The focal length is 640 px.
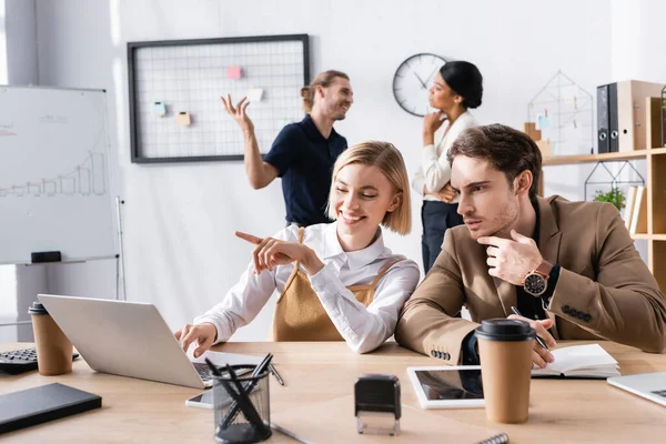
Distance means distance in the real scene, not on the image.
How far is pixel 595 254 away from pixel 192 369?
991mm

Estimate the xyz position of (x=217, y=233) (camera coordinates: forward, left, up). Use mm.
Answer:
(3842, 697, -70)

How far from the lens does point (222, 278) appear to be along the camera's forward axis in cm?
385

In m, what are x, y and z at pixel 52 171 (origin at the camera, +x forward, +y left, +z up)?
(3.11, 1.36, 0.25)

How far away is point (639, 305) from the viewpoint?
1.35 meters

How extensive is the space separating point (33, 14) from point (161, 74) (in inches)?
35.1

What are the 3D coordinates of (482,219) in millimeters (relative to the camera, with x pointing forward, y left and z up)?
(1541, -360, 7)

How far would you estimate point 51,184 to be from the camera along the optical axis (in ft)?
10.2

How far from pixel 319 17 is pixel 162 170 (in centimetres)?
130

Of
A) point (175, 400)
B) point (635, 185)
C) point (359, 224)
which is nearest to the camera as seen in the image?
point (175, 400)

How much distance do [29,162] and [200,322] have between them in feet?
6.63

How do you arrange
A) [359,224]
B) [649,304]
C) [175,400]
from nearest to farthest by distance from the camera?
[175,400]
[649,304]
[359,224]

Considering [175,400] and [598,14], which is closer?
[175,400]

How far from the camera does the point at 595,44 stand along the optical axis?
11.8 ft

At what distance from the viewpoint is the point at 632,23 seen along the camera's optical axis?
340 centimetres

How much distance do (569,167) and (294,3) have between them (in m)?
1.84

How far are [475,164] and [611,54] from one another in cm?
250

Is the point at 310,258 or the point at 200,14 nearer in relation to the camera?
the point at 310,258

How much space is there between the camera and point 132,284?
3.91 meters

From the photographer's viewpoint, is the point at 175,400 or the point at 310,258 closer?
the point at 175,400

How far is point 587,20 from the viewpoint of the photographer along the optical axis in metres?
3.59

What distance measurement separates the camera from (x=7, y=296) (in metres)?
3.50

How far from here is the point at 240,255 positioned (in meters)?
3.83
